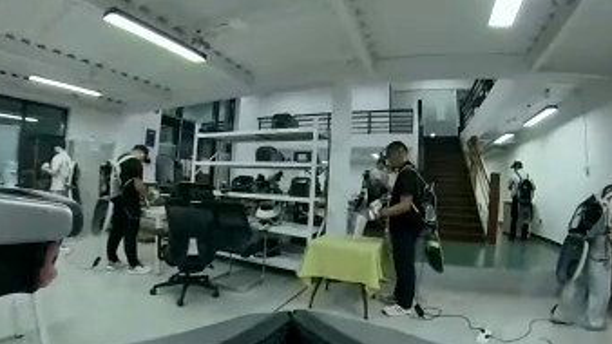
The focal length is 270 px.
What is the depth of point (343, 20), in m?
2.425
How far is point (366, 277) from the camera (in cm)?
229.0
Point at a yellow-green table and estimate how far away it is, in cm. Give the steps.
Location: (341, 263)
Opposite edges: (302, 265), (382, 280)
Size in the image = √((382 − 302)² + (280 − 265)²) = 81 px
True size ≈ 74.7 cm
Depth = focal length × true size / size in the image = 270 × 74.7 / 81 = 249.0 cm
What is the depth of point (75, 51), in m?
3.190
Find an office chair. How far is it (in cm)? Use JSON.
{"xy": [189, 239], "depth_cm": 248.8}
